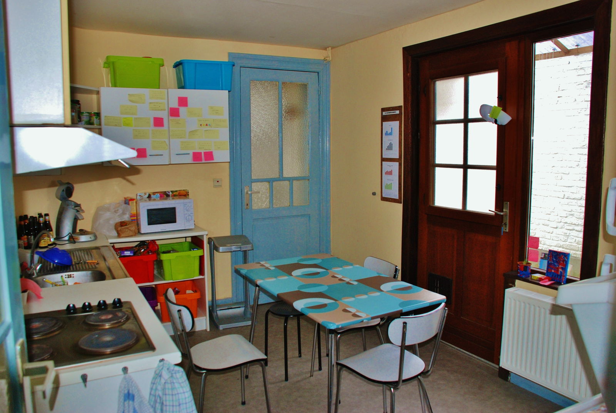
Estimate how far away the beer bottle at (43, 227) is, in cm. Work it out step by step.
Endpoints: (42, 213), (44, 247)
Physical size ≈ 22.4 cm
Size in pixels = √((44 - 42)² + (247 - 213)²) = 34 px
Focal length ≈ 460 px
Distance from the camera = focal length · physical size / size in pixels = 460 · 22.4 / 34 = 303.1 cm
